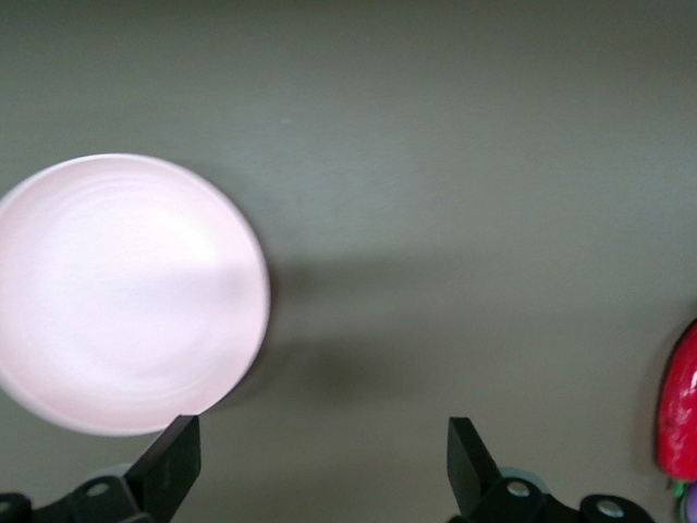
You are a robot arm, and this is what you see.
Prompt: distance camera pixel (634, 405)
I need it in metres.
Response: 0.37

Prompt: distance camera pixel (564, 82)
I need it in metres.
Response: 0.34

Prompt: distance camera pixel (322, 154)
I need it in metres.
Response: 0.33

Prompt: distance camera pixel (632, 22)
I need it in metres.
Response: 0.34

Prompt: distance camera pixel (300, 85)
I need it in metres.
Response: 0.32

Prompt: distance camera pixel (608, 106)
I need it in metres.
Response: 0.34

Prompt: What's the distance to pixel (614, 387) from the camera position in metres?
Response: 0.36

